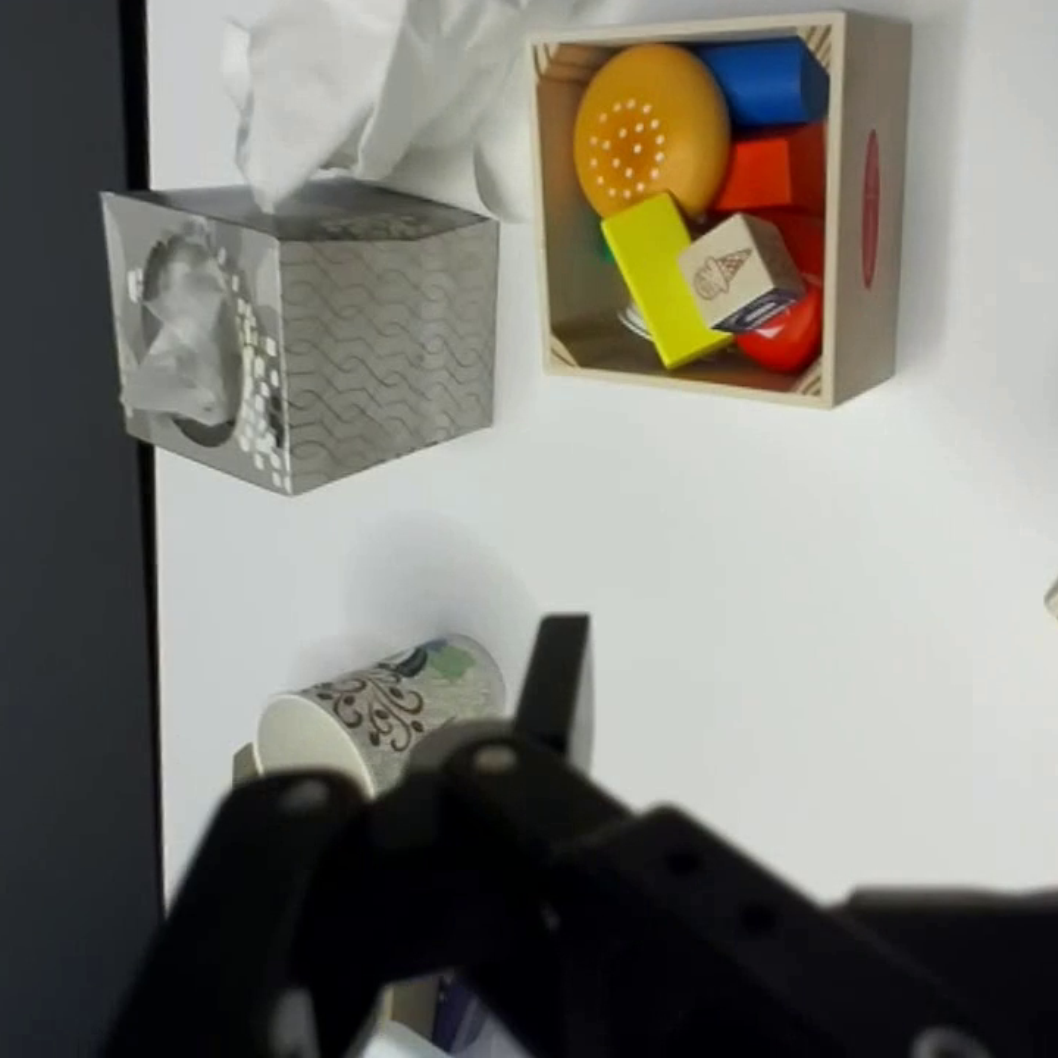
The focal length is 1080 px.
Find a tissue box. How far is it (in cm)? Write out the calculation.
Position in the image: (388, 331)
Edge pixels: (116, 349), (494, 328)
Size in pixels = sqrt((494 - 116)**2 + (349 - 328)**2) = 379 px
Physical size ~ 16.5 cm
Depth = focal length * physical size / size in pixels = 1080 * 16.5 / 379 = 47.0 cm
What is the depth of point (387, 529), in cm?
61.9
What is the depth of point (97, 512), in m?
1.807
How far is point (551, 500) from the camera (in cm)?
54.4
